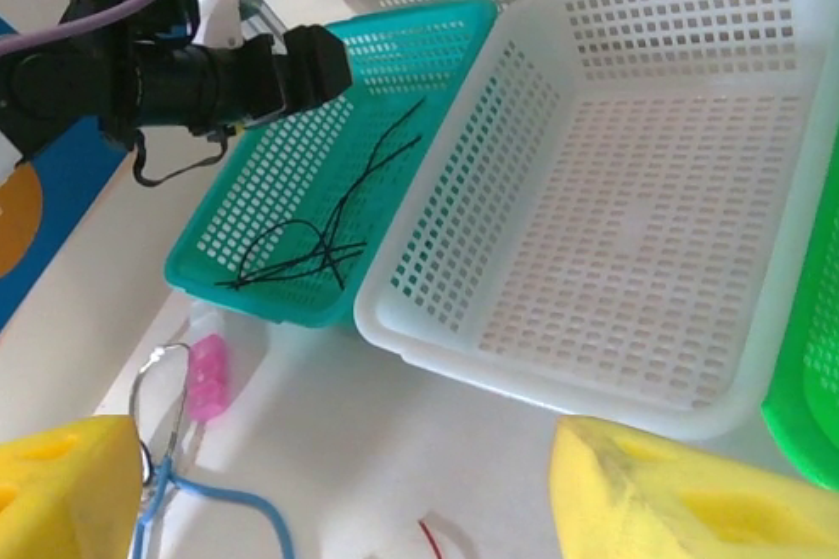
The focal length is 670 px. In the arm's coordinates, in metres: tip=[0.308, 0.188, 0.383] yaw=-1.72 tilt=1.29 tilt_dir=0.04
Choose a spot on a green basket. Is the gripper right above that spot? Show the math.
Green basket: at (824, 401)
Going straight down, the gripper lands: below the picture
Error right in the picture ≈ 0.084 m
Error up in the picture ≈ 0.120 m
Picture right, in the arm's axes = (cos(yaw), sin(yaw)) = (cos(-1.72), sin(-1.72)) = (-0.149, -0.989)
Picture up, in the arm's axes = (-sin(yaw), cos(yaw)) = (0.989, -0.149)
Move = error right × picture right + error up × picture up = 0.084 × (-0.149, -0.989) + 0.120 × (0.989, -0.149) = (0.106, -0.101) m
Target = tip + move = (0.308, 0.188) + (0.106, -0.101) = (0.414, 0.087) m
Distance to move = √(0.106² + (-0.101)²) = 0.146 m
Lined up (within 0.02 m)? 0.146 ≥ 0.02, so no
